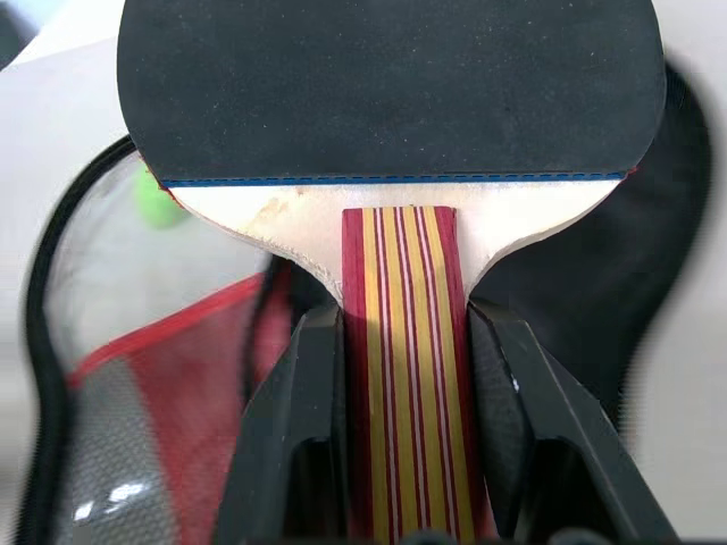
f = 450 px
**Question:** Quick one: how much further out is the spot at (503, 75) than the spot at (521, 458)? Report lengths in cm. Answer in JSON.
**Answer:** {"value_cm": 5.2}

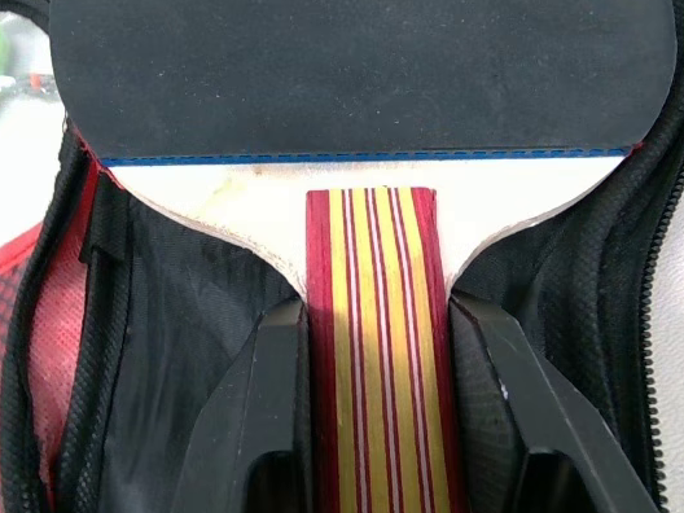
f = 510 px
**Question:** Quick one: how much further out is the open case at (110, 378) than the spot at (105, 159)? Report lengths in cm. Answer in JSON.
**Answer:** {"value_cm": 2.1}

